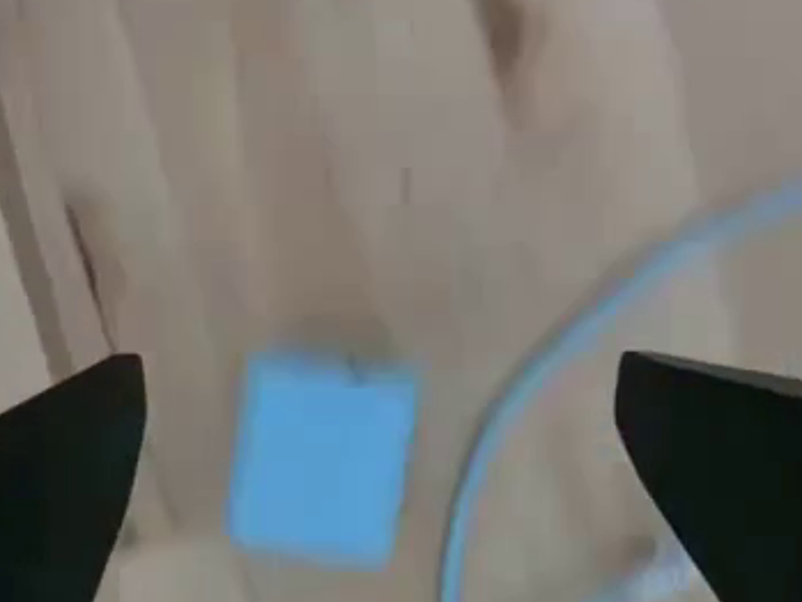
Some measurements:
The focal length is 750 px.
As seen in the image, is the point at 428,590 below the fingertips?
yes
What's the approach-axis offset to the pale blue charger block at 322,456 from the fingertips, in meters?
0.038 m
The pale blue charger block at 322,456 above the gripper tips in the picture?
no
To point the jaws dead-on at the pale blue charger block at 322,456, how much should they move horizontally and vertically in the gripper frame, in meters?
left: 0.008 m, down: 0.040 m
